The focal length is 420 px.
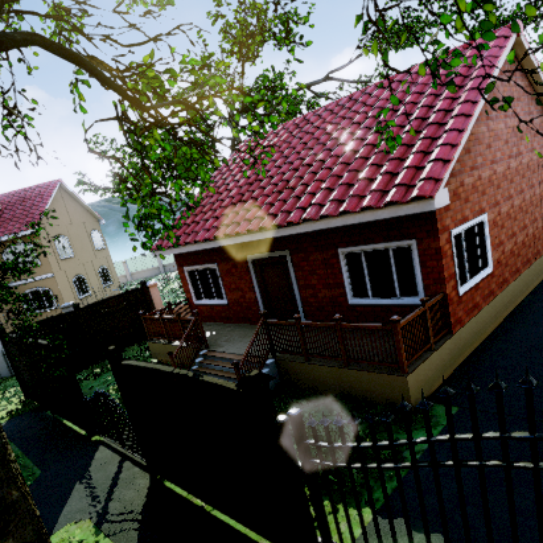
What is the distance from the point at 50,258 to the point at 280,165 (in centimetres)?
2124

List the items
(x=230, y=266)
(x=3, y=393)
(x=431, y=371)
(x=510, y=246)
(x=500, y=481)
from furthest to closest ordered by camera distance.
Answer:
1. (x=3, y=393)
2. (x=230, y=266)
3. (x=510, y=246)
4. (x=431, y=371)
5. (x=500, y=481)

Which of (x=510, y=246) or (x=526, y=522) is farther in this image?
(x=510, y=246)

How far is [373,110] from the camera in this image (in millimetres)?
12074

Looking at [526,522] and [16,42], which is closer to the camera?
[16,42]

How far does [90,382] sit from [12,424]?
2578mm

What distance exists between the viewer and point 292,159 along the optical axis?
13.2 metres

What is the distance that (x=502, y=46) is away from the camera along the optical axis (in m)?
10.4

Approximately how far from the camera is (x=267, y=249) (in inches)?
475

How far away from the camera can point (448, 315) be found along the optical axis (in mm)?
8735

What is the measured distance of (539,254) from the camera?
13.0 metres

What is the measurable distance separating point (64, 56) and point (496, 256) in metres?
9.91

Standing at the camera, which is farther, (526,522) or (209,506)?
(209,506)

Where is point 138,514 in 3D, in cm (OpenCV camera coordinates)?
(-225, 410, 674)

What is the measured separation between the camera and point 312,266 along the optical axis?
11046 millimetres

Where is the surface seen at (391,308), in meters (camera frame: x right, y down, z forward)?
(2.77, 0.88, 9.67)

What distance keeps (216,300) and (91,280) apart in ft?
72.8

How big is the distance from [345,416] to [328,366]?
117 cm

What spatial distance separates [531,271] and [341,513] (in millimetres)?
10192

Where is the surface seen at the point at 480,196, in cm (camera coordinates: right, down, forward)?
(482, -169, 994)

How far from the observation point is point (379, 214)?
28.1 feet

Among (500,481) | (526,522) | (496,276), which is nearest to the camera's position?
(526,522)

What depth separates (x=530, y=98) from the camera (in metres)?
12.6
